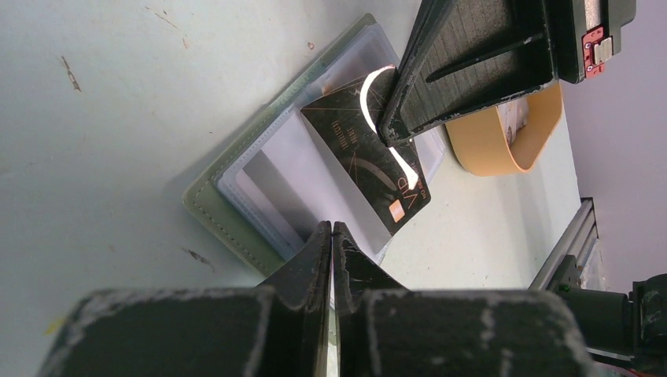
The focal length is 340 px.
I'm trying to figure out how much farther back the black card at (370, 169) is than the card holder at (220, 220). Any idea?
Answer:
4.4 centimetres.
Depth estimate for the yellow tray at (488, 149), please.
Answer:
The yellow tray at (488, 149) sits about 23.8 centimetres away.
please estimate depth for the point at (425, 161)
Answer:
That's 21.6 centimetres.
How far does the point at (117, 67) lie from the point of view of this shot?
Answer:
About 11.2 centimetres.
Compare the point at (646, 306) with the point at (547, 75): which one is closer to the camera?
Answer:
That would be the point at (547, 75).
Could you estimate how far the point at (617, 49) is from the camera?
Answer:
It's 13.4 centimetres away.
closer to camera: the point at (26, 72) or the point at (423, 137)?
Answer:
The point at (26, 72) is nearer the lens.
